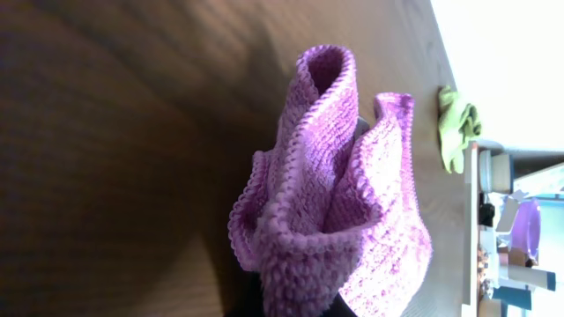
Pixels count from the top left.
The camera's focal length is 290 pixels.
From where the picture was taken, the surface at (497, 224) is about 1.13 m away.
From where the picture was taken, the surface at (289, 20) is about 0.16 m away.
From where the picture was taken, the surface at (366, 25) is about 0.24 m away.
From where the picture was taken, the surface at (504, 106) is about 0.84 m away.
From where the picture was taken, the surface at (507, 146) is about 1.14 m away.
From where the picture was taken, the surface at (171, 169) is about 0.10 m away.
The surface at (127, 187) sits 0.09 m from the camera.
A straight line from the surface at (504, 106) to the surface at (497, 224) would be 0.54 m long.
